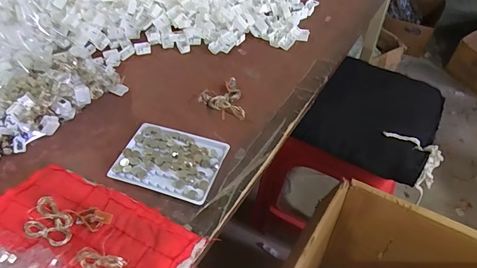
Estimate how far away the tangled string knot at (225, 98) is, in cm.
51.2
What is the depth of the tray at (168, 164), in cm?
44.4
